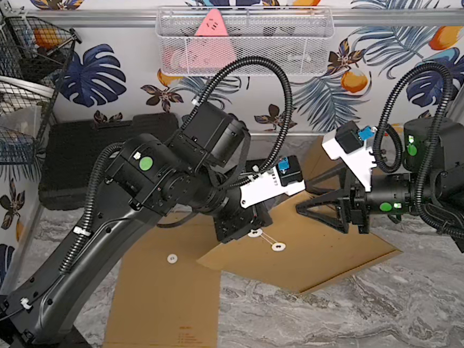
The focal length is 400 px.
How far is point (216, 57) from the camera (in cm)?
89.9
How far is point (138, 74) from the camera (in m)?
1.12
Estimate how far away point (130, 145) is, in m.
0.44
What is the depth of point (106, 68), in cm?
109.6
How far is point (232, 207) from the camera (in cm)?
54.1
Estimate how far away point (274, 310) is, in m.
0.90
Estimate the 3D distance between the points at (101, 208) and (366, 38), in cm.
85.8
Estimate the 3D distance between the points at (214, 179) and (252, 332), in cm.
49.3
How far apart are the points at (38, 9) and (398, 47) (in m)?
0.90
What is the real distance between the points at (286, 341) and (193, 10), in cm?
78.5
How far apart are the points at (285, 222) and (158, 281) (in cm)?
43.2
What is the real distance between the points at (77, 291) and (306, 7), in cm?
81.4
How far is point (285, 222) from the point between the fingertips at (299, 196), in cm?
4.7
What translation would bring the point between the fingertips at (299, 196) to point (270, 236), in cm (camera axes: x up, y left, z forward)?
-6.8, 4.0, 4.4
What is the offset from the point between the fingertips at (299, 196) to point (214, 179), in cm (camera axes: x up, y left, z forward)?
2.7, 12.9, -10.5
